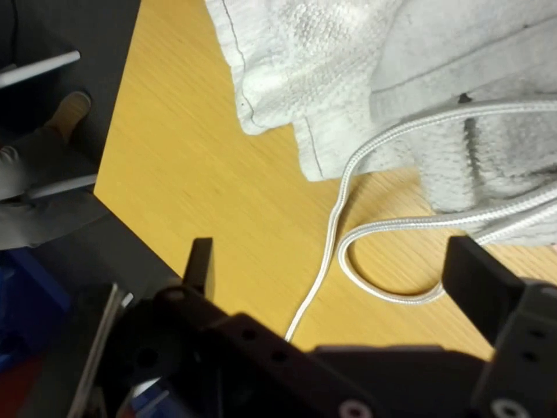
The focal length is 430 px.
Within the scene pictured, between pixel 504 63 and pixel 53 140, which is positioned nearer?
pixel 504 63

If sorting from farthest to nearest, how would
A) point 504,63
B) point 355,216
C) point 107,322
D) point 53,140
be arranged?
point 53,140
point 355,216
point 504,63
point 107,322

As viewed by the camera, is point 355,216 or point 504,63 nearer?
point 504,63

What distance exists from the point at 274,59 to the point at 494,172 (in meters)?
0.140

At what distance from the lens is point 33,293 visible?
7.254ft

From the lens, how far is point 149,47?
13.10 inches

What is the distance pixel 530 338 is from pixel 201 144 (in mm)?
297

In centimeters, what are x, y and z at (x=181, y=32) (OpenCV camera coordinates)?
(-7.2, -13.0, 31.2)

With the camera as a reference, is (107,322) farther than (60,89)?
No

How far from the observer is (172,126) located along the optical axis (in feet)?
1.175

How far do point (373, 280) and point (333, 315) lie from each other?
0.057 meters

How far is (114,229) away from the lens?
177.4cm

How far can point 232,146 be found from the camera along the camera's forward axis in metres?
0.334

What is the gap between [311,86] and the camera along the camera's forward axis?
0.255 metres

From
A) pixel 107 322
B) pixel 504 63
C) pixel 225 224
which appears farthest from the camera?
pixel 225 224

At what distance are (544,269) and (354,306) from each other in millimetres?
135

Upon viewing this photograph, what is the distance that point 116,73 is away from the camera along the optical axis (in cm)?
139.2

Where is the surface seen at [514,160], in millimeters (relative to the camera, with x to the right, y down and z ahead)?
(105, -22, 196)

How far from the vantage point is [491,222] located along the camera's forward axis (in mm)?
213

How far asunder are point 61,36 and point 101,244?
0.880m

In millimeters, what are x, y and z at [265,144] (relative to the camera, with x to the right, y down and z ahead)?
(-10, -48, 319)

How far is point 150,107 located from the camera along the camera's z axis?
360 millimetres

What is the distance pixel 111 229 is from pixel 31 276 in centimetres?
83.6
